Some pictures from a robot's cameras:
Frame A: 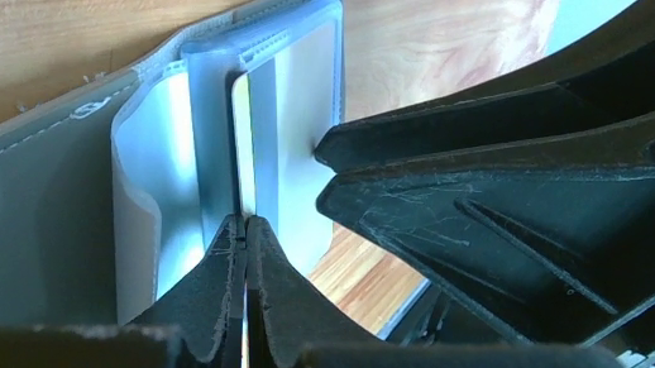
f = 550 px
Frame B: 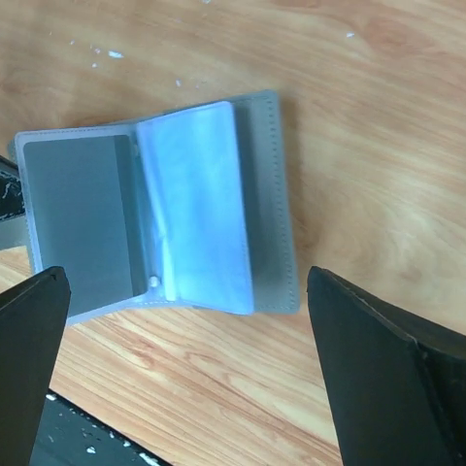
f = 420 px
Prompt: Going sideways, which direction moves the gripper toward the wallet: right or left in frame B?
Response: Left.

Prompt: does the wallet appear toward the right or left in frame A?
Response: Left.

